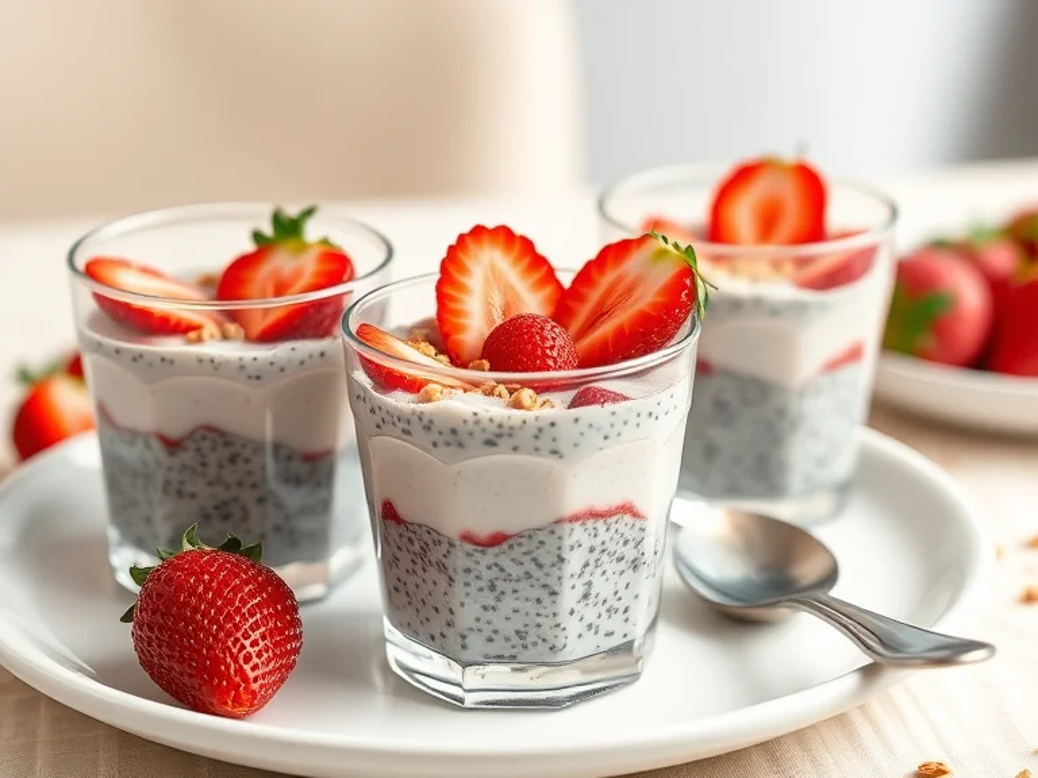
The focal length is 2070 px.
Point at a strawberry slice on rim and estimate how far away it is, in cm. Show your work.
Pixel: (630, 300)
Edges: (572, 338), (695, 257)
Size in pixels = √((695 − 572)² + (338 − 257)²) = 147 px
True size ≈ 3.3 cm
Distance from the camera = focal length × true size / size in pixels = 2070 × 3.3 / 147 = 46.5 cm
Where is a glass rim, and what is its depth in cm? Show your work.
Pixel: (506, 376)
Edges: (343, 332), (695, 343)
Size in pixels = √((695 − 343)² + (343 − 332)²) = 352 px
True size ≈ 7.5 cm
Distance from the camera = focal length × true size / size in pixels = 2070 × 7.5 / 352 = 44.1 cm
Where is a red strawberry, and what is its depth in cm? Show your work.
Pixel: (215, 627)
Edges: (164, 551), (266, 703)
Size in pixels = √((266 − 164)² + (703 − 551)²) = 183 px
True size ≈ 4.0 cm
Distance from the camera = focal length × true size / size in pixels = 2070 × 4.0 / 183 = 45.2 cm
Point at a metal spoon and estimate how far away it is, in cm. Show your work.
Pixel: (799, 582)
Edges: (680, 534), (988, 658)
Size in pixels = √((988 − 680)² + (658 − 534)²) = 332 px
True size ≈ 8.2 cm
Distance from the camera = focal length × true size / size in pixels = 2070 × 8.2 / 332 = 51.1 cm
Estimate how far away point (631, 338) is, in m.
0.465
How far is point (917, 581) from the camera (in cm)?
53.3
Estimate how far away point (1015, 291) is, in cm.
66.2
